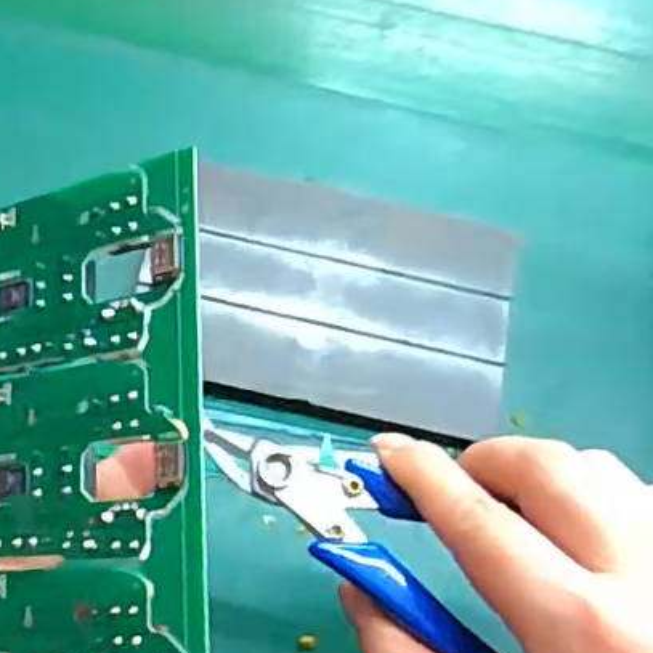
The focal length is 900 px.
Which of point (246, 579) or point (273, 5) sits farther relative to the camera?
point (273, 5)

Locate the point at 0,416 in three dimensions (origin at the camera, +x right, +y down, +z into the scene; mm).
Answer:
(-84, 23, 222)

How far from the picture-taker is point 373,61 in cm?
45.4

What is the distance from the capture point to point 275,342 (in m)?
0.358

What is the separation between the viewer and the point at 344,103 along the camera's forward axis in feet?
1.446

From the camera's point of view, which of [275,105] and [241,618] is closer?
[241,618]

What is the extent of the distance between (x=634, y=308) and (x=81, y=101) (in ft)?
0.849

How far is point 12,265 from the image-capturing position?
232mm

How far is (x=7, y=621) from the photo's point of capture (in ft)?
0.678

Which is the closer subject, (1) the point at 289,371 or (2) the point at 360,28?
(1) the point at 289,371

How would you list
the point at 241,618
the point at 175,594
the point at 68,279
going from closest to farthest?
the point at 175,594
the point at 68,279
the point at 241,618

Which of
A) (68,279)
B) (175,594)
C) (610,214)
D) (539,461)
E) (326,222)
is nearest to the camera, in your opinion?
(175,594)

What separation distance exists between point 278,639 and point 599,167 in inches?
10.25

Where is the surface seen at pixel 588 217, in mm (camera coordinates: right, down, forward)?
(112, -47, 424)

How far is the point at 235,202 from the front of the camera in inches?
14.98

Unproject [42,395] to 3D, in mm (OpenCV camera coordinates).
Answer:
(-71, 17, 218)

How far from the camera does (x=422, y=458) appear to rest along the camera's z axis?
0.262 metres

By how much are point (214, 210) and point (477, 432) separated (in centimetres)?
13.9

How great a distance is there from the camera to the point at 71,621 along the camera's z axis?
19.9 centimetres

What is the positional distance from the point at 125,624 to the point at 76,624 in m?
0.014

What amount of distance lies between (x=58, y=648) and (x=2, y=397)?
0.066 meters

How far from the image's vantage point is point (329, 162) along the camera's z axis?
0.417 metres
